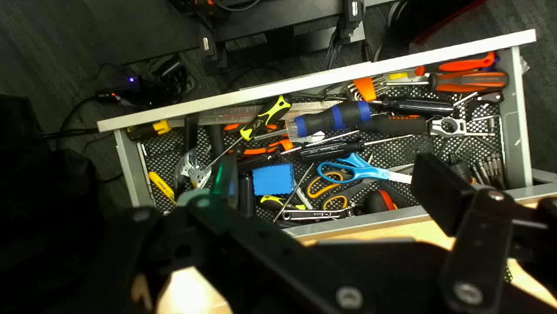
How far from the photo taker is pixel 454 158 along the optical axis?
55.6 centimetres

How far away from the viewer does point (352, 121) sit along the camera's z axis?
1.747ft

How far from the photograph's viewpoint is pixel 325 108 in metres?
0.540

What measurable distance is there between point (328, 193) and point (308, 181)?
0.043 metres

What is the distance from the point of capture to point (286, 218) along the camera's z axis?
0.579 metres

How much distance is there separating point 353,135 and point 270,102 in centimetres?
15.6

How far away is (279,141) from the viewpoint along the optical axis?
55.7 centimetres

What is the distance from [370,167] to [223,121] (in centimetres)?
26.9

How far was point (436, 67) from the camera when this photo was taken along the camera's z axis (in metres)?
0.522

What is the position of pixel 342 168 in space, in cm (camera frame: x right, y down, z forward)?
(11.2, 1.8, 57.8)

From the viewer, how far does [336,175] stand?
580 millimetres

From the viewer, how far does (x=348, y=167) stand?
0.562 meters

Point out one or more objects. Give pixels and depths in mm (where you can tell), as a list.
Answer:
- blue block (273,179): 566 mm
- drawer (304,83)

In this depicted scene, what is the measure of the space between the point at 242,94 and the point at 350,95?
0.180 metres

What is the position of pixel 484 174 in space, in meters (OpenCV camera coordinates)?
(0.354, 0.028, 0.553)
